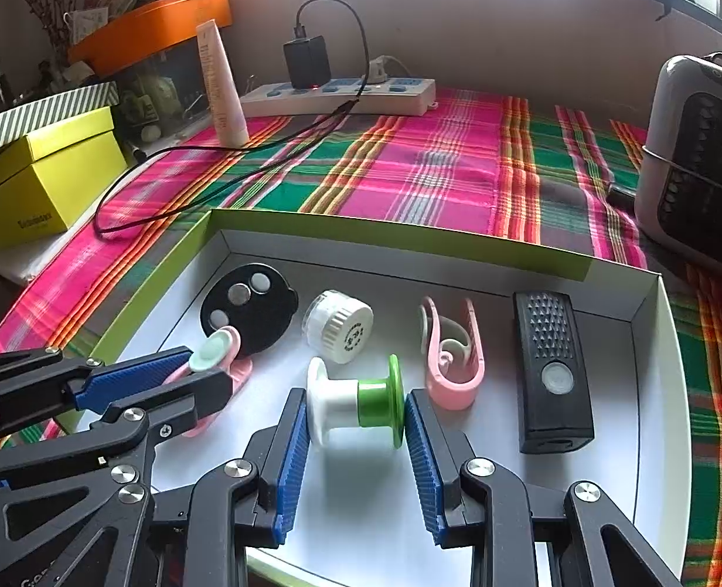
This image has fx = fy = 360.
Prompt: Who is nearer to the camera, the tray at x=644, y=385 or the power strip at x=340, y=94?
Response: the tray

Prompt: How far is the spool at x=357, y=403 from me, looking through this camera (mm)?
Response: 113 millimetres

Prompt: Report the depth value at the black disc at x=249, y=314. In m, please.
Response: 0.157 metres

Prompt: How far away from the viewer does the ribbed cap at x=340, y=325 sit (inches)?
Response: 5.4 inches

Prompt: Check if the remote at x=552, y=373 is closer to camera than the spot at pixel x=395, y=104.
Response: yes

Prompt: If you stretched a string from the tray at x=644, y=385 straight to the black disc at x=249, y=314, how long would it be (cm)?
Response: 18.1 centimetres

